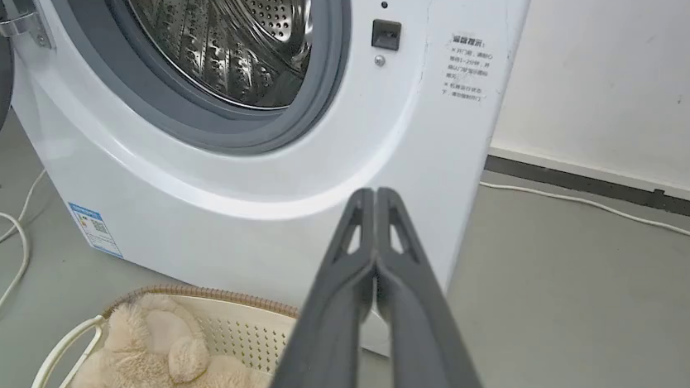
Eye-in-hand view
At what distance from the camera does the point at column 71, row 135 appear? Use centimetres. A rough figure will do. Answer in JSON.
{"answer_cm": 53}
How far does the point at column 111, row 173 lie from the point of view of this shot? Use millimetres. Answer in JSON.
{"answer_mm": 554}
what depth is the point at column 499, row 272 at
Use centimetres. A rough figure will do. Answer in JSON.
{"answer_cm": 74}
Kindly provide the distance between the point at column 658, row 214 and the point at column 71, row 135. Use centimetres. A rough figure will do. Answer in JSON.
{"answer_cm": 107}
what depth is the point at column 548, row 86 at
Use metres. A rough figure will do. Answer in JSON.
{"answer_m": 0.78}
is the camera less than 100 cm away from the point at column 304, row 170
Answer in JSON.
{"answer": true}
